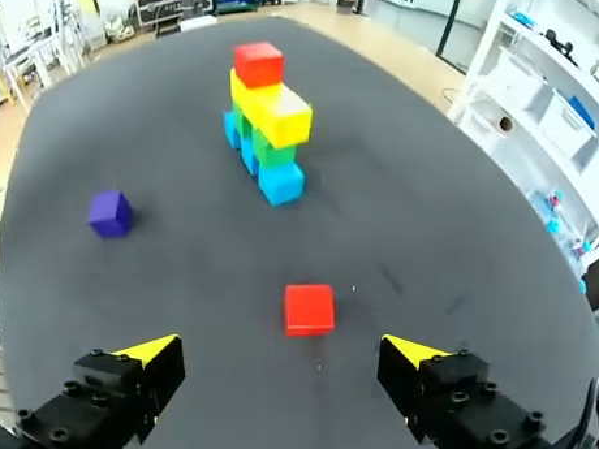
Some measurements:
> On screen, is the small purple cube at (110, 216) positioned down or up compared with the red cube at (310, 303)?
up
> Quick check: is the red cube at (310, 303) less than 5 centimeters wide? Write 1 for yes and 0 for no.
1
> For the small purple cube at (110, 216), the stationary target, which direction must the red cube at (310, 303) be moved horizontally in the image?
left
